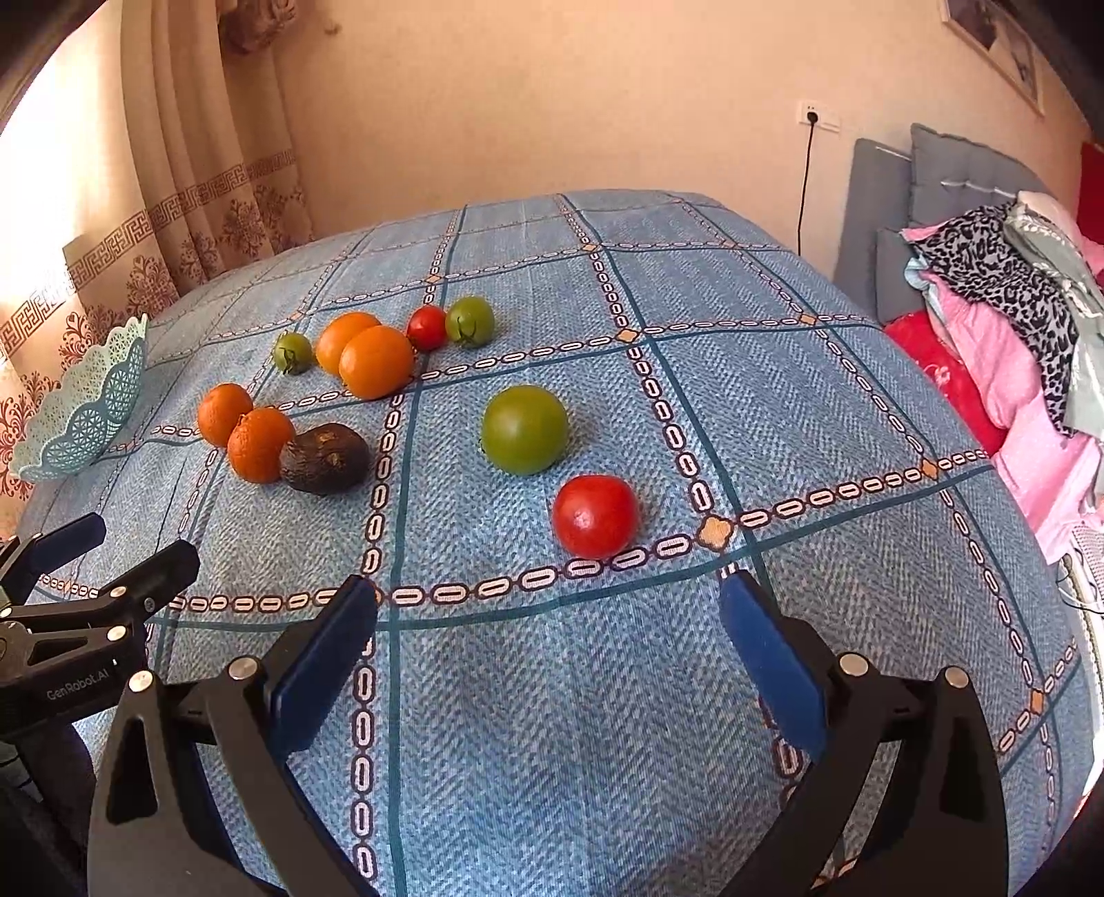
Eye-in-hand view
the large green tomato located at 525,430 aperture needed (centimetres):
3
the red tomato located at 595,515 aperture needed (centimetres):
3
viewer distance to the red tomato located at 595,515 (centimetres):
13
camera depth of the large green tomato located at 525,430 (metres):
0.15
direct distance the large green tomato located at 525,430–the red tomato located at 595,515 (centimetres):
4
